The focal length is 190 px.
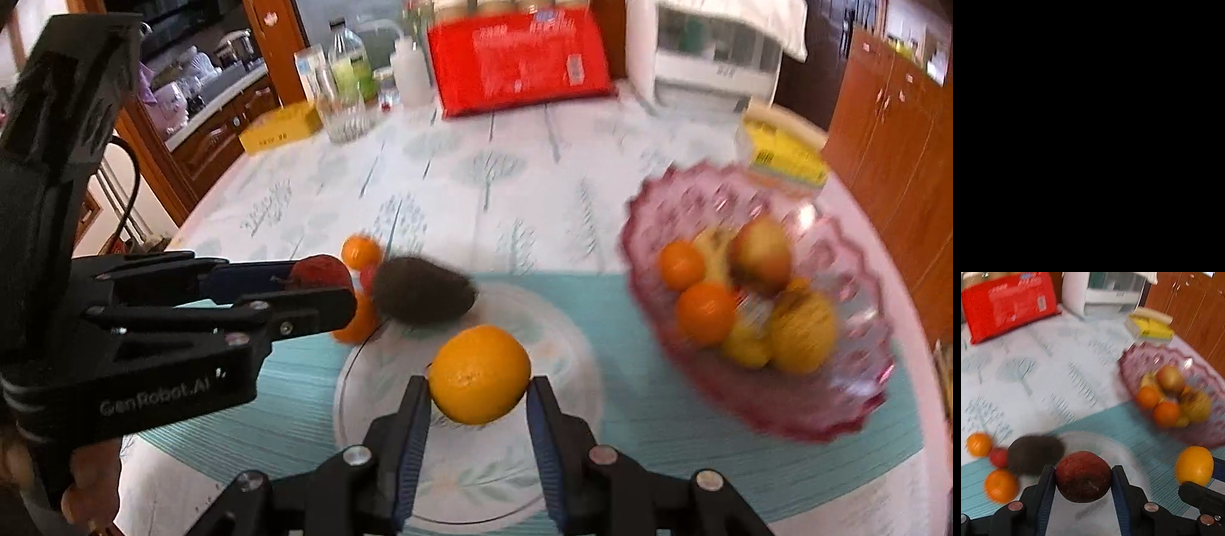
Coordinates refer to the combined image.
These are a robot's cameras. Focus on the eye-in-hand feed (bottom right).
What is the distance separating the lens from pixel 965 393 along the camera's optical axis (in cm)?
31.5

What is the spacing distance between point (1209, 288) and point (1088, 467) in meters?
2.076

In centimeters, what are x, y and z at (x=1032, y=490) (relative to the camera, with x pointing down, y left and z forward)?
(4.5, 3.2, 8.8)

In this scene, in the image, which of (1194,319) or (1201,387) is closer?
(1201,387)

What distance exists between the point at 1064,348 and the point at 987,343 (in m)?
0.211

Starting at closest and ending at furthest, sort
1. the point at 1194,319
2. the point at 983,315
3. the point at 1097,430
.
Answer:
1. the point at 1097,430
2. the point at 983,315
3. the point at 1194,319

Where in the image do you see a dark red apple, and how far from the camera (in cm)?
[1083, 476], 10.5 cm

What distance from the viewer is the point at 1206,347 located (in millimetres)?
1654

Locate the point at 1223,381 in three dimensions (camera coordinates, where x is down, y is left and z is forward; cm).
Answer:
(-8.8, -45.2, 54.2)

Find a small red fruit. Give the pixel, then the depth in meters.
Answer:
(998, 457), 0.223 meters

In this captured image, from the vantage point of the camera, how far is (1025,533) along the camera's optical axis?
60mm

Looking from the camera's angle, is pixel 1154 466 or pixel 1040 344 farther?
pixel 1040 344

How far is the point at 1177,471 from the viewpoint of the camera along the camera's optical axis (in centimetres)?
13.1

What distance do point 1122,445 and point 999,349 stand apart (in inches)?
14.52

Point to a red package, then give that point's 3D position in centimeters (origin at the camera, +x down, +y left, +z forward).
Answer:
(1008, 303), at (-27.4, 21.5, 41.5)

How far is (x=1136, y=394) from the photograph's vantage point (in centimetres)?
34.0

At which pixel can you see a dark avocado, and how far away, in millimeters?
(1035, 455), 218 millimeters

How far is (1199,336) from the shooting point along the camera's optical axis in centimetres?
168.2

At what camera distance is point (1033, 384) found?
0.360m

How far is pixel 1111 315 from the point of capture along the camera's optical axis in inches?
24.48

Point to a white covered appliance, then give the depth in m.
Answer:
(1109,275), 0.494 m

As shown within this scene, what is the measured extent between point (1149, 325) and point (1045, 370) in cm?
35.3
